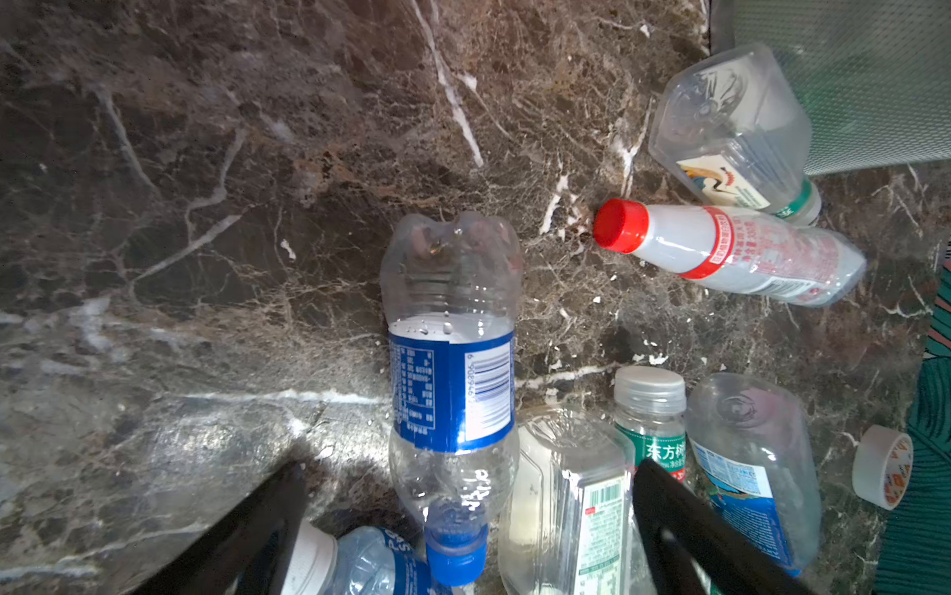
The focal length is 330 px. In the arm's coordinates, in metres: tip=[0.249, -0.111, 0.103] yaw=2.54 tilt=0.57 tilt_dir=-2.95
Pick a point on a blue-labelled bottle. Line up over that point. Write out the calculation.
Blue-labelled bottle: at (449, 385)
Where the gripper would land: (418, 416)
Gap right in the image ≈ 0.011 m
Gap up in the image ≈ 0.012 m
Image right, in the arm's axes = (cos(yaw), sin(yaw)) = (cos(2.54), sin(2.54)) = (-0.824, 0.566)
Image up, in the arm's axes = (-sin(yaw), cos(yaw)) = (-0.566, -0.824)
Move = gap right × image right + gap up × image up = 0.011 × (-0.824, 0.566) + 0.012 × (-0.566, -0.824) = (-0.016, -0.004) m
New position = tip + move = (0.249, -0.111) + (-0.016, -0.004) = (0.233, -0.115) m
Length of the move = √((-0.016)² + (-0.004)²) = 0.016 m
Lined up before moving (within 0.02 m)? 0.016 < 0.02, so yes
